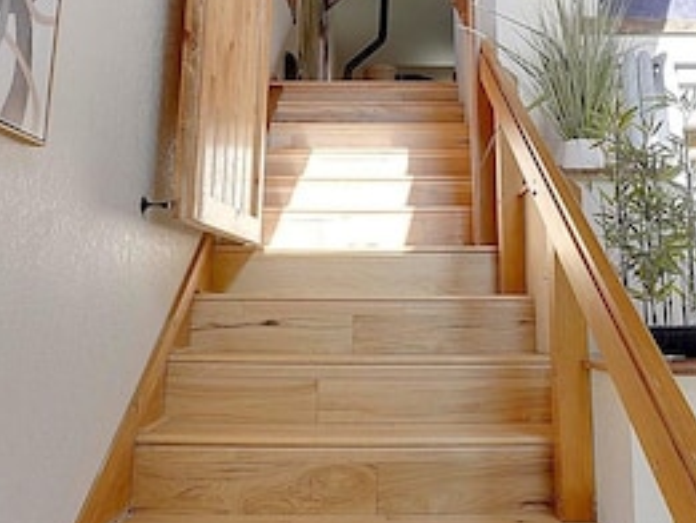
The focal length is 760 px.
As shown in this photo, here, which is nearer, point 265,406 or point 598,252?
point 598,252

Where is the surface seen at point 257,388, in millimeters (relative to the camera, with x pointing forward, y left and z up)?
(2254, 247, -337)

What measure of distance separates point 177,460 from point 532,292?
1.15m

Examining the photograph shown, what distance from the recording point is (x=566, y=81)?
249cm

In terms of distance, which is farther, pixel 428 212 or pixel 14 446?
pixel 428 212

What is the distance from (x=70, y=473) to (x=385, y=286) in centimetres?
126

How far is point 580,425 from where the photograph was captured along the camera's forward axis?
1922mm

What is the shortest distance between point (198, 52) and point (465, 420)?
48.5 inches

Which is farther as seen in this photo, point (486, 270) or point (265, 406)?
point (486, 270)

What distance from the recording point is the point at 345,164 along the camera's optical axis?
327 centimetres

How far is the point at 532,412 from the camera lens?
2.19 metres

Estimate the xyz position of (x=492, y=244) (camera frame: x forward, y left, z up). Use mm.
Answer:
(2861, -545, 78)

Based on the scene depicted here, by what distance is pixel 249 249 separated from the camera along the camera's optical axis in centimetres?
276

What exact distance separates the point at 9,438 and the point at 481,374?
1.23m

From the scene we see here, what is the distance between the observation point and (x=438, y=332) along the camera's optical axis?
7.87 feet

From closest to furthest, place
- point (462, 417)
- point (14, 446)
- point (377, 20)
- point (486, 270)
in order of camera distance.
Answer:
point (14, 446) → point (462, 417) → point (486, 270) → point (377, 20)

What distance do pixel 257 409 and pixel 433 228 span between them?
1133 mm

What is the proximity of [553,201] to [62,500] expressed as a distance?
1.24 meters

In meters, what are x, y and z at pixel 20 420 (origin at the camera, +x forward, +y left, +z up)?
(1.47, 0.58, -0.27)

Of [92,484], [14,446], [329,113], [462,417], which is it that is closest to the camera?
[14,446]

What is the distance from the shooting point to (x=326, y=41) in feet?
21.4

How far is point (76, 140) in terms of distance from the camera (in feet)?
5.42

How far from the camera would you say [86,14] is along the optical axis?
65.2 inches
